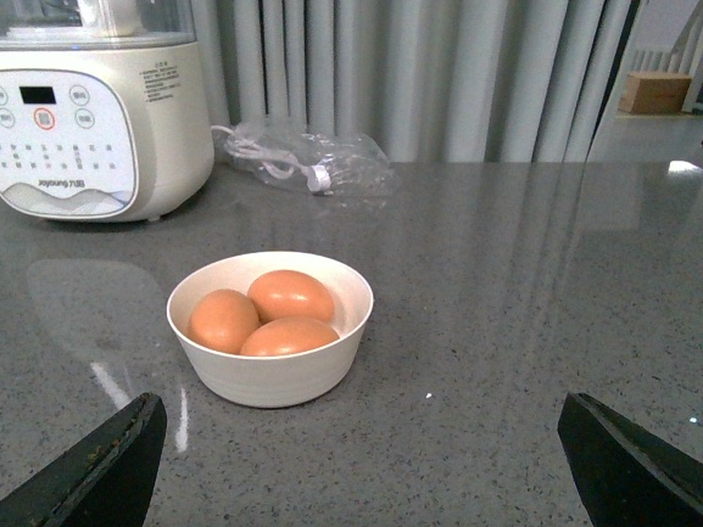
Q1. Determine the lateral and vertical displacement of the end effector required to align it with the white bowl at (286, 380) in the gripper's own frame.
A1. Left 22 millimetres; down 89 millimetres.

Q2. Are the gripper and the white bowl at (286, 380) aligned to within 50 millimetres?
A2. No.

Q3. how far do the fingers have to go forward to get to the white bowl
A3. 116 millimetres.

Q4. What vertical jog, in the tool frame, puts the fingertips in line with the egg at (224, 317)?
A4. Down 77 millimetres.

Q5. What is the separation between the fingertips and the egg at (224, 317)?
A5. 183 millimetres.

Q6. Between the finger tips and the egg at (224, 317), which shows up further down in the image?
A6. The finger tips.

